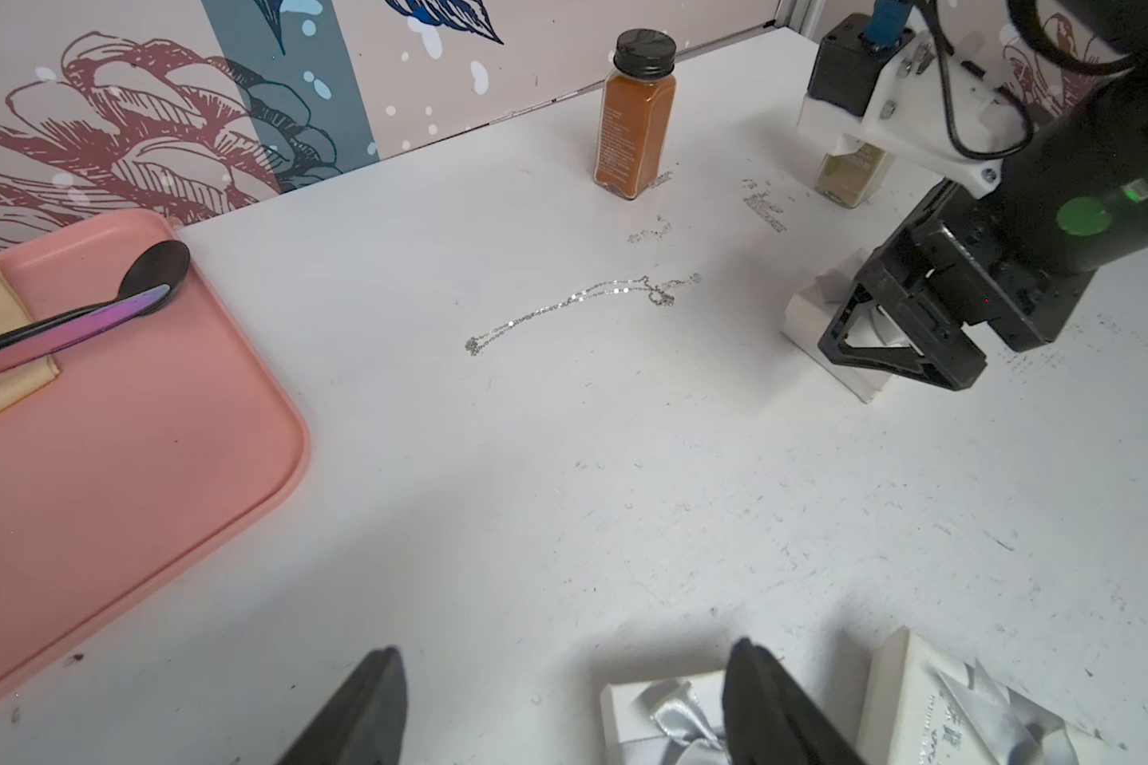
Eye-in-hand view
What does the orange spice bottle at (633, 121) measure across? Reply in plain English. The true width of the orange spice bottle at (633, 121) is 5.1 cm.
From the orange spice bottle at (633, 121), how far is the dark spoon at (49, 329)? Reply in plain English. Straight-line distance, the orange spice bottle at (633, 121) to the dark spoon at (49, 329): 39.4 cm.
